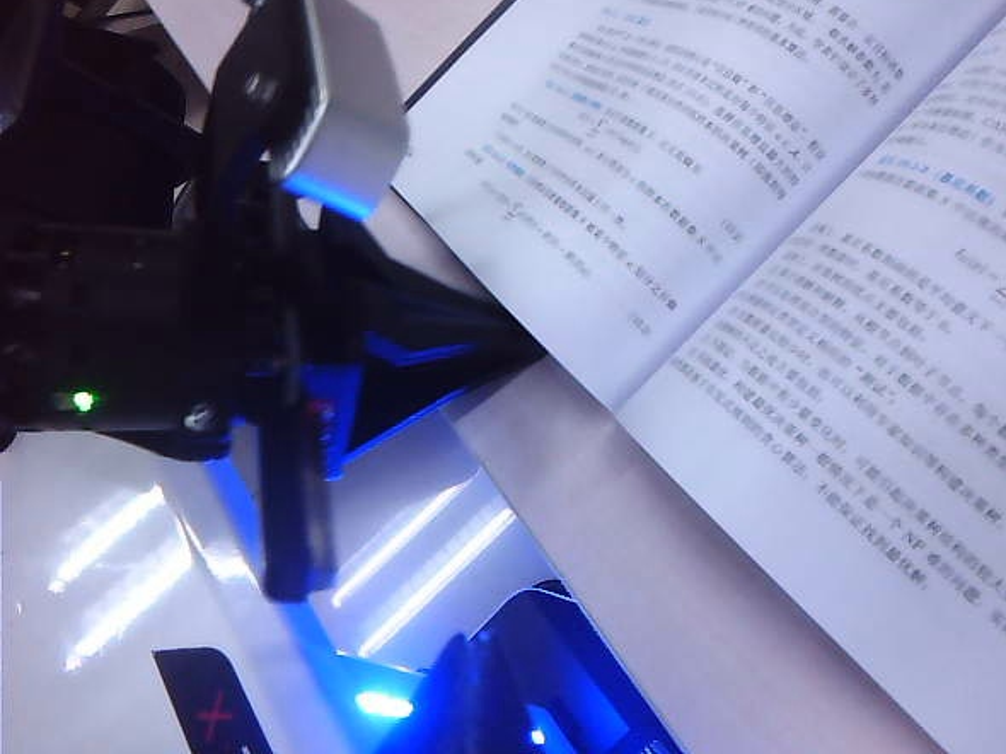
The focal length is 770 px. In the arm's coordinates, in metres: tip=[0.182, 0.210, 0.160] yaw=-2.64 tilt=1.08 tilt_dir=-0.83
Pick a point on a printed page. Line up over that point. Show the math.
Printed page: at (877, 413)
Going straight down, the gripper lands at: (736, 705)
Gap right in the picture ~ 0.048 m
Gap up in the picture ~ 0.069 m
Picture right, in the arm's axes = (cos(yaw), sin(yaw)) = (cos(-2.64), sin(-2.64)) = (-0.877, -0.481)
Picture up, in the arm's axes = (-sin(yaw), cos(yaw)) = (0.481, -0.877)
Move = gap right * picture right + gap up * picture up = 0.048 * (-0.877, -0.481) + 0.069 * (0.481, -0.877) = (-0.009, -0.084) m
Target = tip + move = (0.182, 0.210) + (-0.009, -0.084) = (0.173, 0.126) m
Distance to move = sqrt((-0.009)**2 + (-0.084)**2) = 0.084 m
Lined up before the move (within 0.02 m)? 0.084 >= 0.02, so no
